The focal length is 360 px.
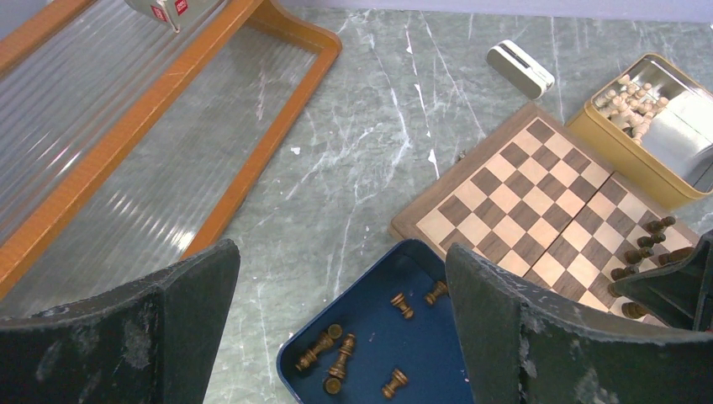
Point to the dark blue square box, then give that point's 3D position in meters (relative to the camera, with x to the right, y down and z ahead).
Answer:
(420,345), at (0.068, 0.147, 0.378)

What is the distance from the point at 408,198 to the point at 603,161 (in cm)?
27.0

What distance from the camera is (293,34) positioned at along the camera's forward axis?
0.52 meters

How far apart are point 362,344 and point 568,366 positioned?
13.10 inches

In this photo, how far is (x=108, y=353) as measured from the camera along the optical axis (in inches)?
2.80

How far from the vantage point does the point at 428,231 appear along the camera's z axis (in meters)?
0.41

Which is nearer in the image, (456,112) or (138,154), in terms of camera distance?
(138,154)

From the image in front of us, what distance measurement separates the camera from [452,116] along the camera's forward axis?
51.5 centimetres

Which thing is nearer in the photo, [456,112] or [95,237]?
[95,237]

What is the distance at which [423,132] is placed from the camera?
49.6cm

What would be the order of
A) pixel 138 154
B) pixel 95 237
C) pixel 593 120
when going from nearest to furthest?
pixel 95 237 → pixel 138 154 → pixel 593 120

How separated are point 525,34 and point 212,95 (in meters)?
0.51

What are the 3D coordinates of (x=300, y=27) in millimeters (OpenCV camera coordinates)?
(-77, -248, 507)

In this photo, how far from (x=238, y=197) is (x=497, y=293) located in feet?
1.16

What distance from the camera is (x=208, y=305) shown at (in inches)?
4.68

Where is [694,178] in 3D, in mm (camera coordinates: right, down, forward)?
(479, -36, 507)

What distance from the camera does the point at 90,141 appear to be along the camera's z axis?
0.28m

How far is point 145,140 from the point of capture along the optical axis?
43.9 centimetres
